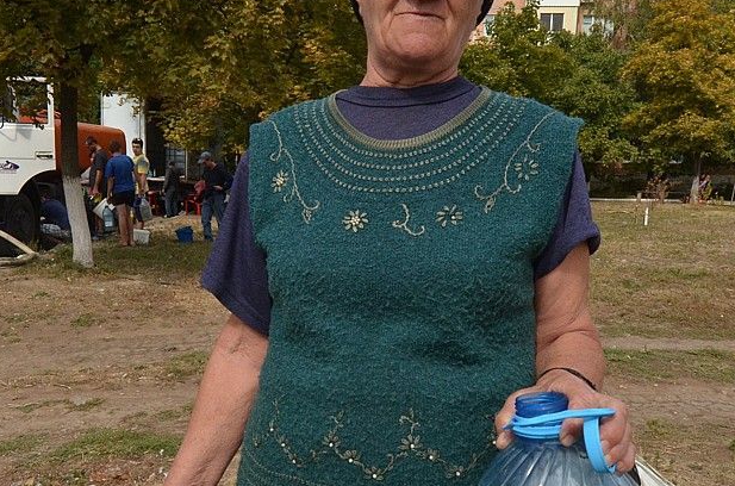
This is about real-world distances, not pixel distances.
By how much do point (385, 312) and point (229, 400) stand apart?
0.42 meters

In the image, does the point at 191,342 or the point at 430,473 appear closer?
the point at 430,473

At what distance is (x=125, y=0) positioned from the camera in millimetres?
10698

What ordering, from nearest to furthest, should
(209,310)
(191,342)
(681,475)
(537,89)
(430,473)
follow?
(430,473)
(681,475)
(191,342)
(209,310)
(537,89)

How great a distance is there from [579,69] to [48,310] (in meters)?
37.4

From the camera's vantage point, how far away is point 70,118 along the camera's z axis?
11.8 metres

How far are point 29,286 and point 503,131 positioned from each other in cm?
987

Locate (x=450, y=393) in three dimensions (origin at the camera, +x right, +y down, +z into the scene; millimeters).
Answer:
(127, 233, 1399)

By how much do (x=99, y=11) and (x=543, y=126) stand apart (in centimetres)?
984

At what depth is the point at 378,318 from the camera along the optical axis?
4.68ft

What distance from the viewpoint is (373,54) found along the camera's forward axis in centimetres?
160

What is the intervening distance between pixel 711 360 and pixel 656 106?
1268 inches

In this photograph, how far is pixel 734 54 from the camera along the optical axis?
37860mm

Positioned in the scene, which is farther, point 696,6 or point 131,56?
point 696,6

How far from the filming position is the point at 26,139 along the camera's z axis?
13.6 metres

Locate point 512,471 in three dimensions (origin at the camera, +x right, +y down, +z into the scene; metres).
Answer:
(0.20, 0.32, 1.28)

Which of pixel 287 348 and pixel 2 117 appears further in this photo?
pixel 2 117

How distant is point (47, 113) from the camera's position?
1332cm

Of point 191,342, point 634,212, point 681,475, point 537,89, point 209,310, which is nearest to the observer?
point 681,475

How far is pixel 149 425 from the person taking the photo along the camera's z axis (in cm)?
550

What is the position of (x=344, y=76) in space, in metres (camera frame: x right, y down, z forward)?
(-0.43, -2.95, 16.19)

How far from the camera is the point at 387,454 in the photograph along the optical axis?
1419 mm

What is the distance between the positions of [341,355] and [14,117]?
12.2 m
